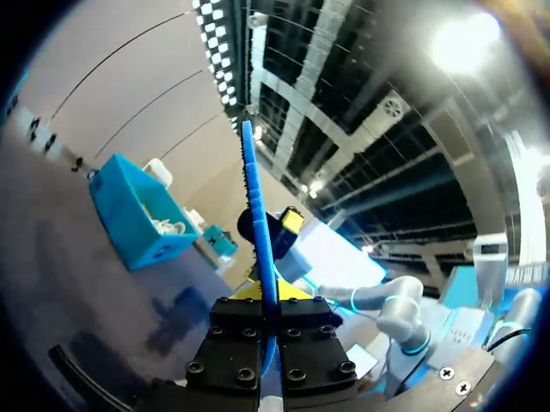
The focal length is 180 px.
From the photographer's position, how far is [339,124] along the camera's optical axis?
4459mm

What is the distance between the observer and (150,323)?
0.868 ft

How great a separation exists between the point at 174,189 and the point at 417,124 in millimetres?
4936

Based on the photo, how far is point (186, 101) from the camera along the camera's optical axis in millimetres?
1665

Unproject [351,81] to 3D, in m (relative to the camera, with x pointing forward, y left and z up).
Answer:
(3.259, -1.857, 3.076)

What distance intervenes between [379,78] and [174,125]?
13.269 ft

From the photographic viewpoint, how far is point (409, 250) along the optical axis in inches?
193.18

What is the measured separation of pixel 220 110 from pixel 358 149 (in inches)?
151.72

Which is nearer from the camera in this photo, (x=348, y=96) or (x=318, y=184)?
(x=348, y=96)

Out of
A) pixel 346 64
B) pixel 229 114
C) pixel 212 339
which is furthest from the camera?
pixel 229 114

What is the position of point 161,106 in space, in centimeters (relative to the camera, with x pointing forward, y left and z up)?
(148.0, 122.7, 115.0)

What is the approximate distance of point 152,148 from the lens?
1.818 m

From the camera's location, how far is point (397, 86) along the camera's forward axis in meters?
2.453

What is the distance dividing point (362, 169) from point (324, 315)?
575.6cm

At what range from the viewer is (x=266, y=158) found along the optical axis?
7.971 metres

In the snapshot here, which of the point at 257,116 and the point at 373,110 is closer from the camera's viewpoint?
the point at 373,110

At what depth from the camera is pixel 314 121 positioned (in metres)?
4.912
